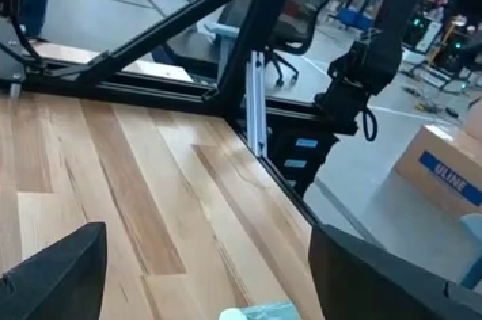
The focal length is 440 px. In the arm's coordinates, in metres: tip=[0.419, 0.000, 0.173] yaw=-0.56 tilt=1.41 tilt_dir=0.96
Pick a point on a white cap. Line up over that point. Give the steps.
White cap: pixel (232, 319)
Going straight down, the gripper lands: below the image
Error right in the image ~ 0.083 m
Error up in the image ~ 0.141 m
Image right, in the arm's axes = (cos(yaw), sin(yaw)) = (cos(-0.56), sin(-0.56)) = (0.847, -0.531)
Image up, in the arm's axes = (-sin(yaw), cos(yaw)) = (0.531, 0.847)
Move = error right * image right + error up * image up = 0.083 * (0.847, -0.531) + 0.141 * (0.531, 0.847) = (0.145, 0.075) m
Goal = tip + move = (0.419, 0.000) + (0.145, 0.075) = (0.564, 0.075) m
Distance to move = sqrt(0.145**2 + 0.075**2) = 0.163 m
Lined up before moving (within 0.02 m)? 0.163 >= 0.02, so no
